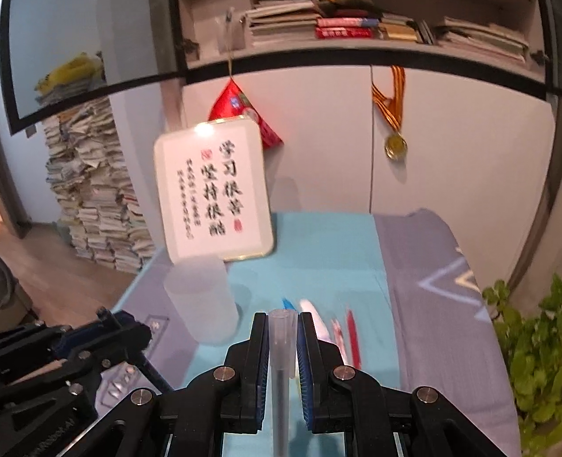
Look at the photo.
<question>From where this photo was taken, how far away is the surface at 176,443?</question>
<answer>About 46 millimeters from the camera.</answer>
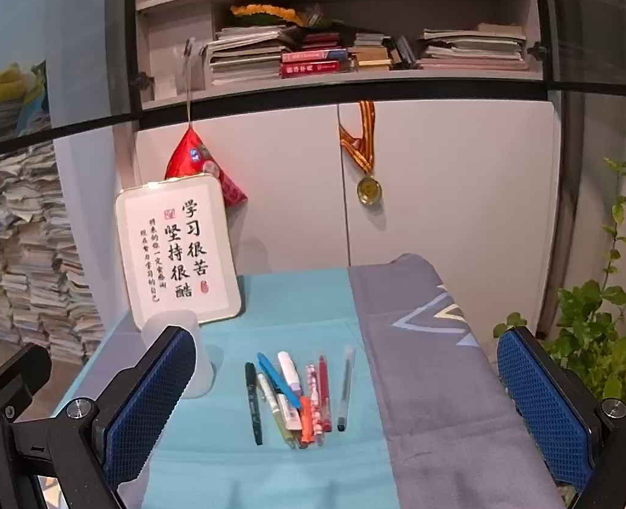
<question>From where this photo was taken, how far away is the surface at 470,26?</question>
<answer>About 863 millimeters from the camera.</answer>
